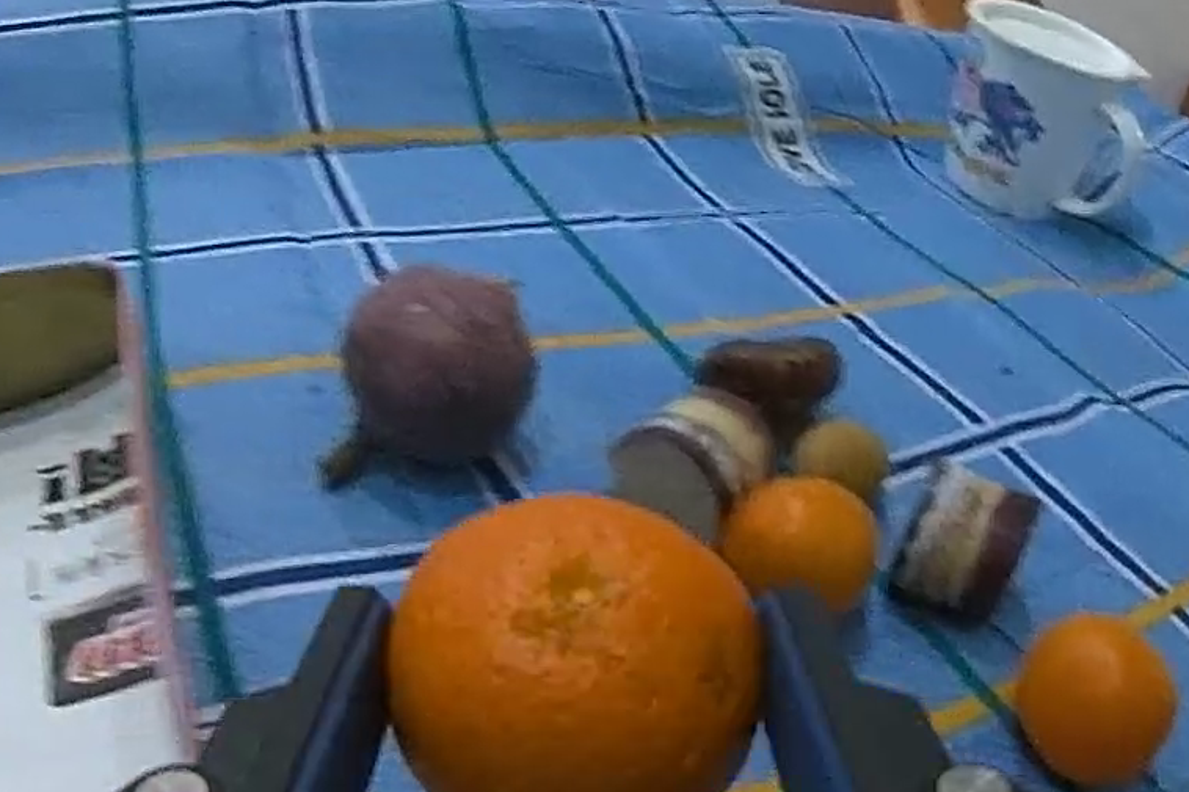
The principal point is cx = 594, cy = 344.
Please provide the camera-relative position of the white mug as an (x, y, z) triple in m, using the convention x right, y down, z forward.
0.239, -0.128, 0.426

